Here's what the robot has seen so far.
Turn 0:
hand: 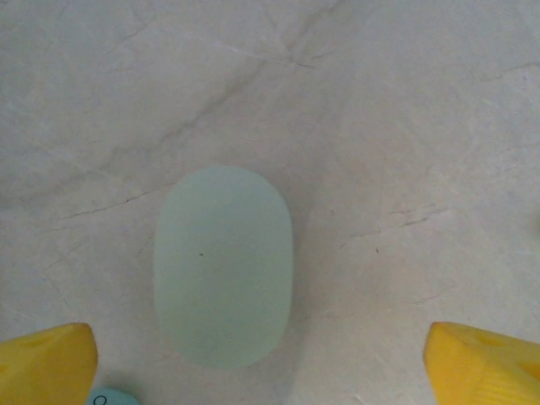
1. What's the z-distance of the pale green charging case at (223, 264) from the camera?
128 mm.
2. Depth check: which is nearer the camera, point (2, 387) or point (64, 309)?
Point (2, 387).
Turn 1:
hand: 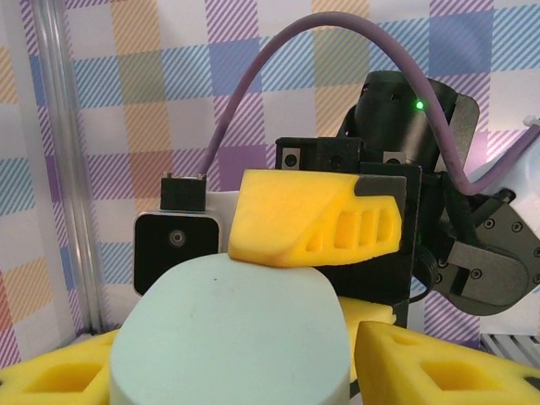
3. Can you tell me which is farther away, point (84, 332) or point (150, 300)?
Point (84, 332).
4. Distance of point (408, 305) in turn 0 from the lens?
129 mm.
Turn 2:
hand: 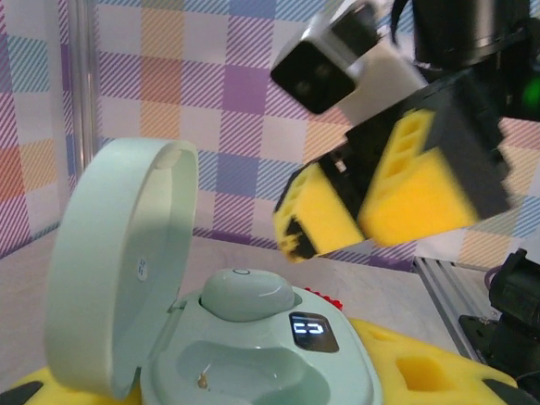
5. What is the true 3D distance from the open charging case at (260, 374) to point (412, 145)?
121 mm.
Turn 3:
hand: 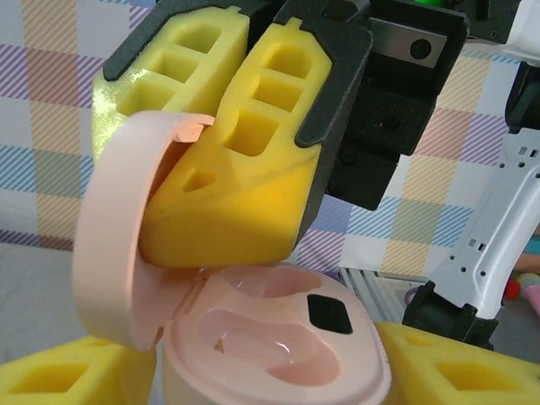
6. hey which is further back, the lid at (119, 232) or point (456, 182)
Point (456, 182).
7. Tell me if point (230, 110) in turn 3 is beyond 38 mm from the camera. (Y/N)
Y.
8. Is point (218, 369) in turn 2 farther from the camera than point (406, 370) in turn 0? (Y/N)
N.
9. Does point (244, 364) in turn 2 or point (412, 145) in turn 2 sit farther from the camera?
Point (412, 145) in turn 2.
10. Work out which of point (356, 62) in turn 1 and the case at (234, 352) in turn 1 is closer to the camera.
The case at (234, 352) in turn 1.
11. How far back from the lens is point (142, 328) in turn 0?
128 mm.
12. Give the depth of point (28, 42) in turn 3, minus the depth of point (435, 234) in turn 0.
470 mm.
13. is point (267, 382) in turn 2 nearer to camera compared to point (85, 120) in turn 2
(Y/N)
Y.
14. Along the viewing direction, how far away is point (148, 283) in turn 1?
172 mm.
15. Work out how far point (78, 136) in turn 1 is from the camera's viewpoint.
683 mm.
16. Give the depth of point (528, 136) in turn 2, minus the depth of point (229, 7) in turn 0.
558 mm.
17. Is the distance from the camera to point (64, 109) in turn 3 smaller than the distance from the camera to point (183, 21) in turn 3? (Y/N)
N.
